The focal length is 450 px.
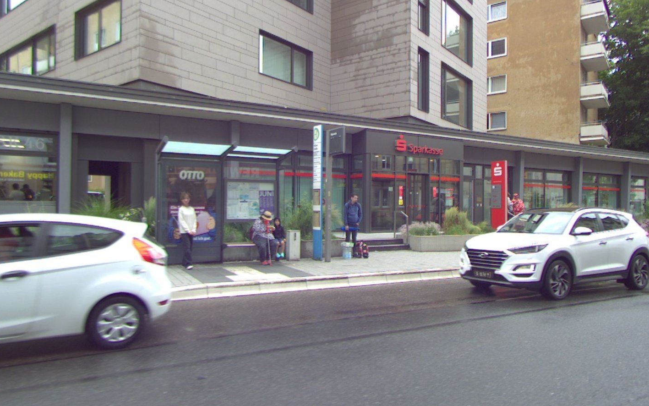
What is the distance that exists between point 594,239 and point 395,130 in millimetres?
10419

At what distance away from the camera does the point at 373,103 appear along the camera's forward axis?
68.1 ft

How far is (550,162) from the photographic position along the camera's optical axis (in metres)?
24.9

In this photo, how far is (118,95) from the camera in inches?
511

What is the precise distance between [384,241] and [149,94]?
8507mm

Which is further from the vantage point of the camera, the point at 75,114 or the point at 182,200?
the point at 75,114

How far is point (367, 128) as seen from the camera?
57.4 feet

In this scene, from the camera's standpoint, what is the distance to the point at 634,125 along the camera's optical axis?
3644cm

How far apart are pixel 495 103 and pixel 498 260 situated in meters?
29.2

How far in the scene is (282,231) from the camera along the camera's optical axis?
37.2ft

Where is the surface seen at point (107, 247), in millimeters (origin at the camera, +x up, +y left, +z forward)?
(-528, 2694, 5578)

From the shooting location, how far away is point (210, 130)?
15.4 m

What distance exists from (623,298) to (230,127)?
1198cm

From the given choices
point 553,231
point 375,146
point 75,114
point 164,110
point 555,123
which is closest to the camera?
point 553,231

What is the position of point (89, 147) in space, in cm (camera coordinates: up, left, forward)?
(167, 732, 1397)

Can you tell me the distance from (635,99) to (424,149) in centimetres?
2727

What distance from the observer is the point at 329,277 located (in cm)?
937

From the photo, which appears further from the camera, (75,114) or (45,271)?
(75,114)

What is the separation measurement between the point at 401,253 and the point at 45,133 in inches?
432

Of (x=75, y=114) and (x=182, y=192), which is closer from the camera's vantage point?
(x=182, y=192)

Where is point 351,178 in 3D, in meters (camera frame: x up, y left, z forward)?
(0.99, -1.13, 18.56)

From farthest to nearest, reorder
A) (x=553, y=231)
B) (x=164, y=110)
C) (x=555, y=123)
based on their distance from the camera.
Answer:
(x=555, y=123) → (x=164, y=110) → (x=553, y=231)

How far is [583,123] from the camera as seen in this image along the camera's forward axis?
3143cm
